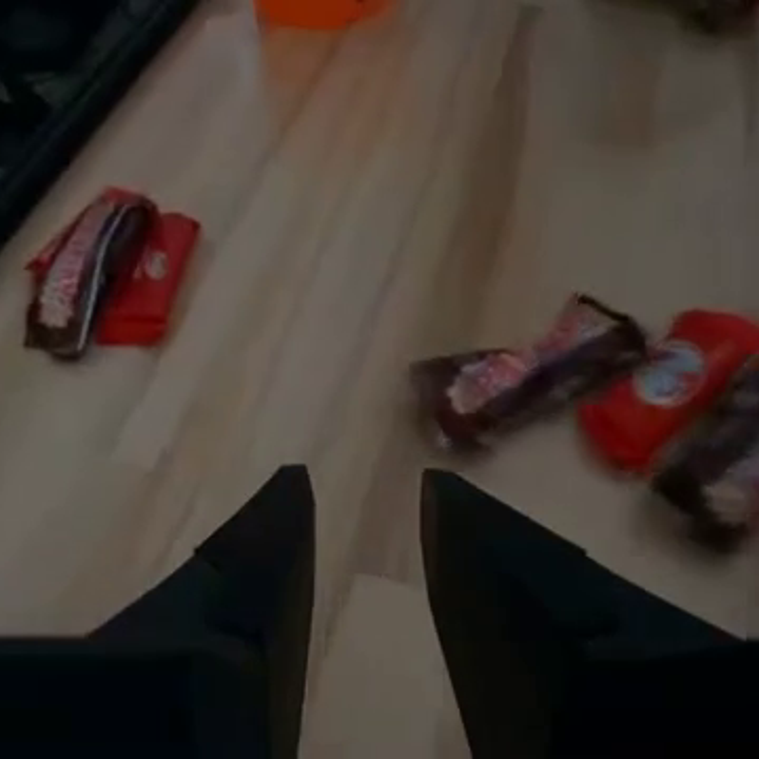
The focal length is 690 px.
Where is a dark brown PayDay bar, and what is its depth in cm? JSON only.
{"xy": [483, 388], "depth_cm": 27.3}
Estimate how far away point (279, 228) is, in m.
0.372
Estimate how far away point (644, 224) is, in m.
0.337
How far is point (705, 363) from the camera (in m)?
0.276
